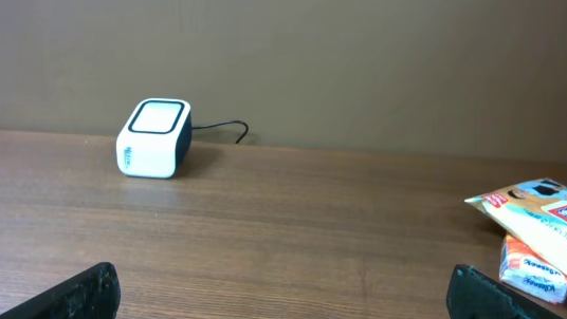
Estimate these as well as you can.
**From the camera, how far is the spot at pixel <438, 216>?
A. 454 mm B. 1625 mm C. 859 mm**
A

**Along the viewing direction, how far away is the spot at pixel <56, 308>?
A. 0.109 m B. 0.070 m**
B

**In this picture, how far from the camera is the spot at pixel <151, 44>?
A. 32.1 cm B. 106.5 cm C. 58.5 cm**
C

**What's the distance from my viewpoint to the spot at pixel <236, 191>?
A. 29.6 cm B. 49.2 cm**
B

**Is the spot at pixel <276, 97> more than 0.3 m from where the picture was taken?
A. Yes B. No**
A

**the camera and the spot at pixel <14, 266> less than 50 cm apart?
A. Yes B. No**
A

